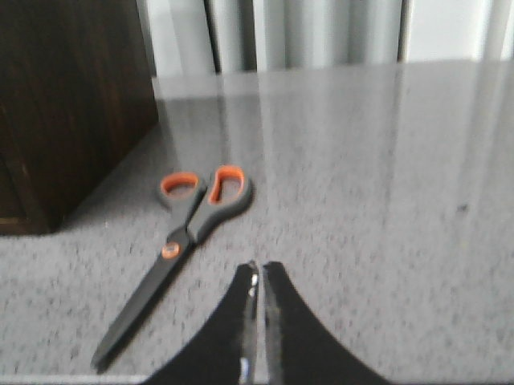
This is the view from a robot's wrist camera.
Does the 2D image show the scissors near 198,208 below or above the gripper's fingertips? Above.
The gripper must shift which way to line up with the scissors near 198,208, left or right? Left.
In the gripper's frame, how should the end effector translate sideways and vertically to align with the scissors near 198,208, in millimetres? 43 millimeters to the left / 46 millimeters down.
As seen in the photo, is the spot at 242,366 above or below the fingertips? Below.
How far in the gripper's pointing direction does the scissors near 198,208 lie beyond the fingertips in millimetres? Roughly 163 millimeters.
